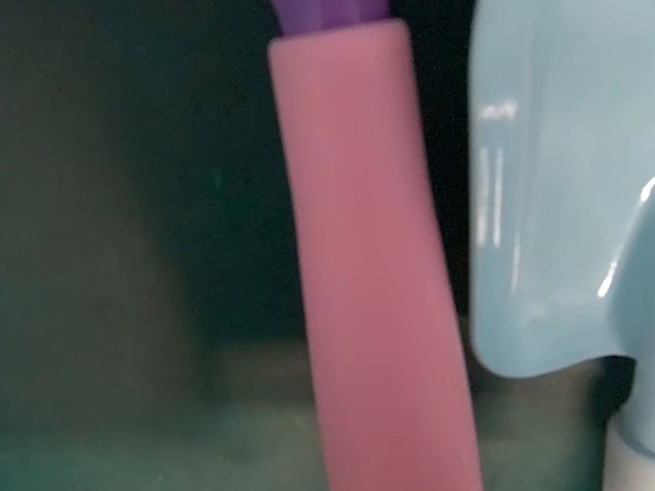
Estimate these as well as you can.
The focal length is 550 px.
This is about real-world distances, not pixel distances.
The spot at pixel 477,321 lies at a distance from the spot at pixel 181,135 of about 5.2 centimeters.
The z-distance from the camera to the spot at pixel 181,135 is 8.4 centimeters.
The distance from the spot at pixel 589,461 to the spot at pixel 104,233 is 10.5 centimeters.
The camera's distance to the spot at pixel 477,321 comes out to 8.5 centimeters.
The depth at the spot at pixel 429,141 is 8.2 centimeters.
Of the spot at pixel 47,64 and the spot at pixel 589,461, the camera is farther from the spot at pixel 589,461.
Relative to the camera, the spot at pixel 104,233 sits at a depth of 9.4 centimeters.
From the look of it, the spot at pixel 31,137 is 8.6 centimeters from the camera.
